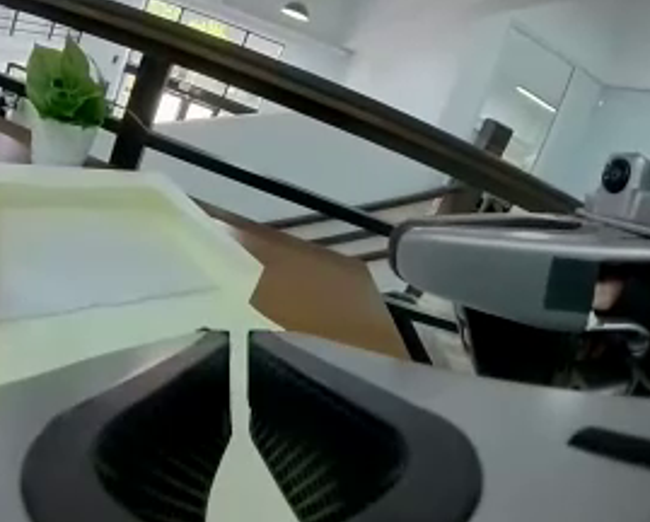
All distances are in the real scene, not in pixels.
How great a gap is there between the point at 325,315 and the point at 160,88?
0.50 m

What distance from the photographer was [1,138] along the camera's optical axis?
436 millimetres

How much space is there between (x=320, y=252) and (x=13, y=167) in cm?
51.2

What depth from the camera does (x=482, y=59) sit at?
304.2cm

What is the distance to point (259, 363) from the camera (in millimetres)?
108

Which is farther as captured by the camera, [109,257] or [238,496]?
[109,257]

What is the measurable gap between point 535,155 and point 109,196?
4233 mm

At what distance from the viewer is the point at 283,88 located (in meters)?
0.58

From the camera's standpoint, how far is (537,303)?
0.13 m

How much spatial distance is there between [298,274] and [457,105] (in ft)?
10.82

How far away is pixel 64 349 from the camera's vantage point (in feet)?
0.83

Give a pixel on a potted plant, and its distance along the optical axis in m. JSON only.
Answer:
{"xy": [64, 90], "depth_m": 0.370}

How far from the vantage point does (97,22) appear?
0.47 meters

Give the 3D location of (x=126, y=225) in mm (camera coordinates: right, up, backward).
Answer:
(-263, 38, -443)

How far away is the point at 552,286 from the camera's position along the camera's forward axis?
127 millimetres

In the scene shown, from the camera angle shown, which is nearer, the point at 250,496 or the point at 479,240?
the point at 479,240

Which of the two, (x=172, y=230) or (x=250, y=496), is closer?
(x=250, y=496)

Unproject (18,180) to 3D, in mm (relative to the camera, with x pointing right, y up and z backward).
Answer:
(-333, 72, -305)
